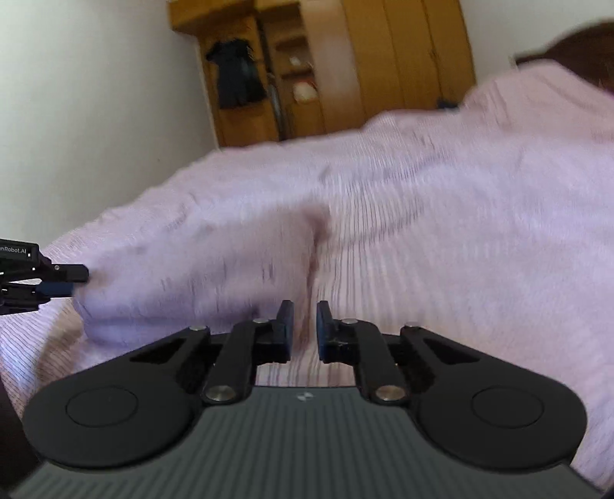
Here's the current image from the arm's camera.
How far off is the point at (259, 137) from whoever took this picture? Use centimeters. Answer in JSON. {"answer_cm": 348.9}
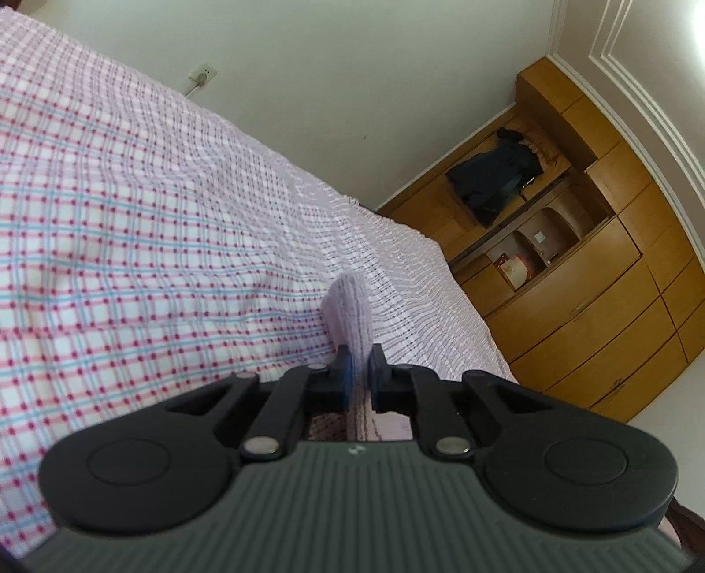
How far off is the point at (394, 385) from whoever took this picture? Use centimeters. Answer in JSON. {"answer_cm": 10.3}
